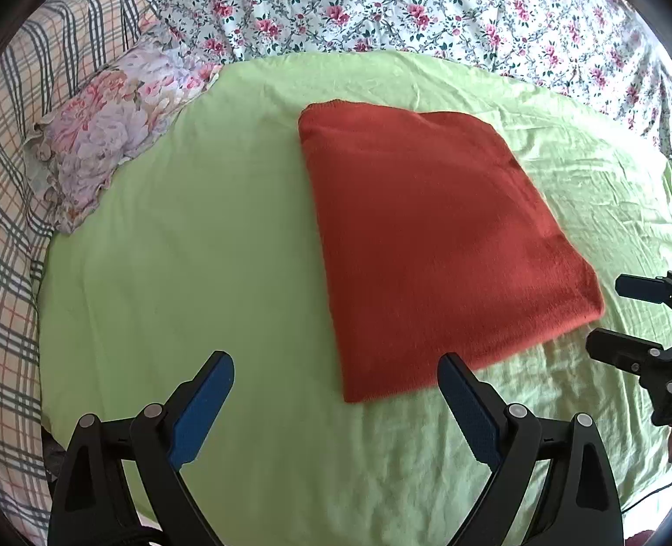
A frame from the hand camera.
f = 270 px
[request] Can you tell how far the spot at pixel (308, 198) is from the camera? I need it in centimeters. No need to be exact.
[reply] Looks like 26 cm.
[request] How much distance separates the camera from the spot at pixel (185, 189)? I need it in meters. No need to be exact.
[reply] The camera is 0.29 m from the spot at pixel (185, 189).
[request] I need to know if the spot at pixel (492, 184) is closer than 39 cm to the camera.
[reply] Yep
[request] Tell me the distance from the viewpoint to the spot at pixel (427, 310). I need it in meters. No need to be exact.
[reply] 0.17 m from the camera.
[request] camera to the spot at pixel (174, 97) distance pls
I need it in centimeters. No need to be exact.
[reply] The camera is 37 cm from the spot at pixel (174, 97).
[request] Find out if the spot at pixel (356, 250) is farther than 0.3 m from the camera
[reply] Nope
